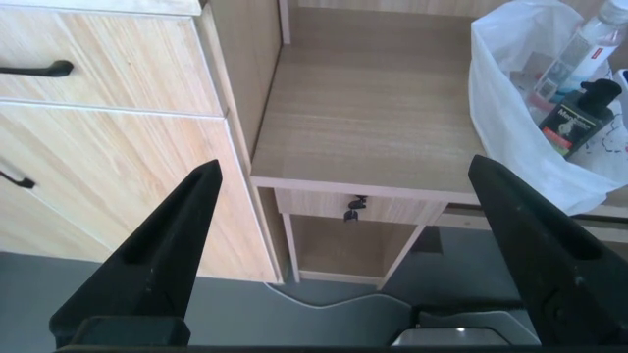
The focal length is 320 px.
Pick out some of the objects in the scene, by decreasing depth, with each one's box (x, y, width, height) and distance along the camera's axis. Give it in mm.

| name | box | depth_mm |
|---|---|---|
| white plastic bag | [469, 0, 159, 215] | 559 |
| light wooden cabinet | [251, 0, 377, 287] | 520 |
| clear plastic bottle | [528, 0, 100, 111] | 428 |
| light wooden cabinet | [0, 0, 288, 282] | 401 |

